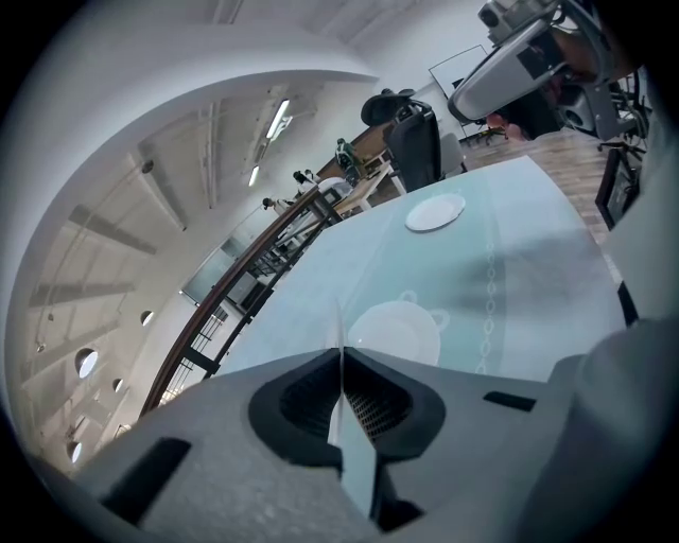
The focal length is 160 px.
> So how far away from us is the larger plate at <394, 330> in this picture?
about 220 millimeters
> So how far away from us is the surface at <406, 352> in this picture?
about 186 millimeters
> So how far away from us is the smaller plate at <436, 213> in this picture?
about 347 millimeters
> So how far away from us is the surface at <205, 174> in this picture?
about 3096 millimeters
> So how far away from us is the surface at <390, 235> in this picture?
about 422 millimeters
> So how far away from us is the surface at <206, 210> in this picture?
about 4128 millimeters
